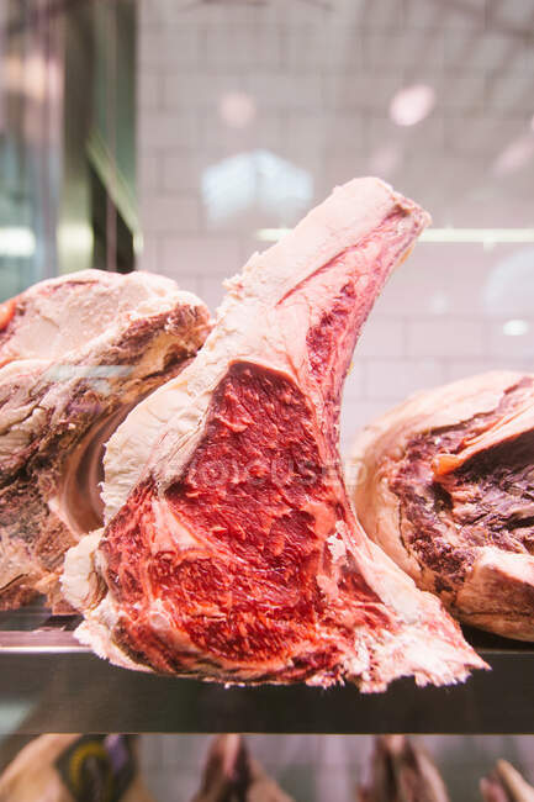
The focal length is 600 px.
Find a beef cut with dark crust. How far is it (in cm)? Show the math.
Location: (263, 486)
Endpoints: (226, 679), (337, 190)
Size in the image = √((337 - 226)² + (679 - 190)²) = 501 px
Actual size ≈ 33.0 cm
Depth = focal length × actual size / size in the image = 600 × 33.0 / 501 = 39.5 cm
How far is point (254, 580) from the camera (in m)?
0.39
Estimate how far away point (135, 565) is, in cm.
38.8
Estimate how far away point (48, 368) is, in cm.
47.0
